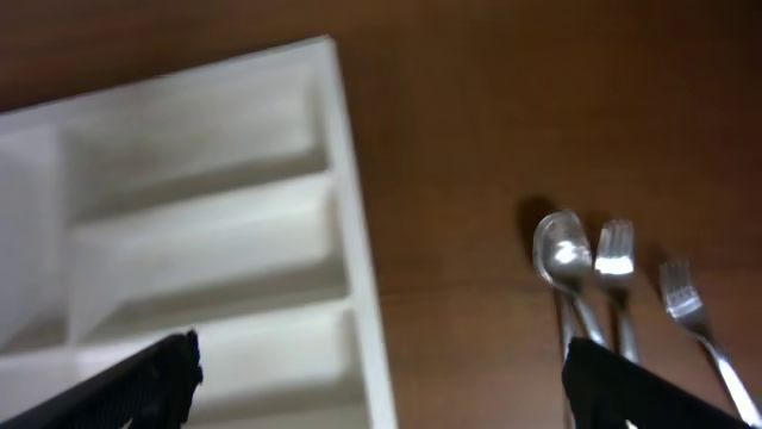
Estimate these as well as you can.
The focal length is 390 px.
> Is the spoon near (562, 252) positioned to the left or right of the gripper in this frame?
right
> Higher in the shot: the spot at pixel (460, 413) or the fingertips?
the fingertips
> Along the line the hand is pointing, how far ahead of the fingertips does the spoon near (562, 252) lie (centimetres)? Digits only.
20.3
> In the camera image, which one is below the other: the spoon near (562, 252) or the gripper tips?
the gripper tips
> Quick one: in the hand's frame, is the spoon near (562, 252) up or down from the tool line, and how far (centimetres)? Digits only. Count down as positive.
8.9
